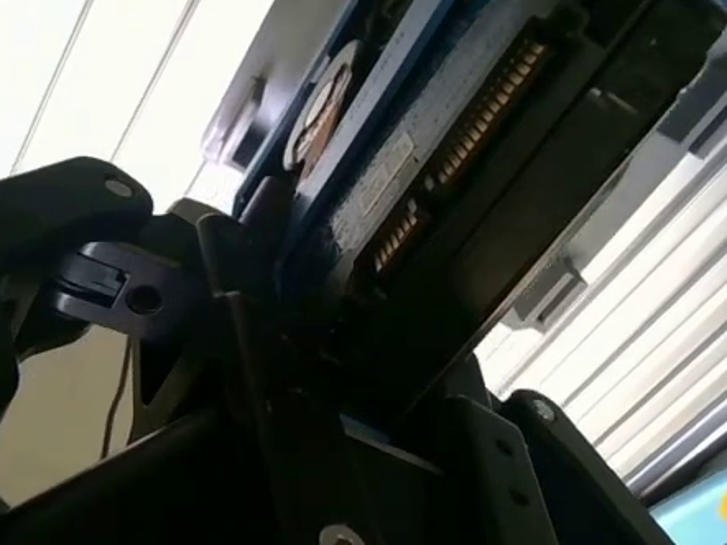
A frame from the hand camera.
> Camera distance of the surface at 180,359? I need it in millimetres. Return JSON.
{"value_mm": 97}
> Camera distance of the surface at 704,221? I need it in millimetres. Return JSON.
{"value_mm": 357}
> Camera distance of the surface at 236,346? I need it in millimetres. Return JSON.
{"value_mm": 85}
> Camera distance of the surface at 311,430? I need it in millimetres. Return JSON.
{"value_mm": 79}
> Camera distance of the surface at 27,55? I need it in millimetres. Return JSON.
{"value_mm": 282}
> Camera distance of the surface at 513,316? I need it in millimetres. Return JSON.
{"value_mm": 356}
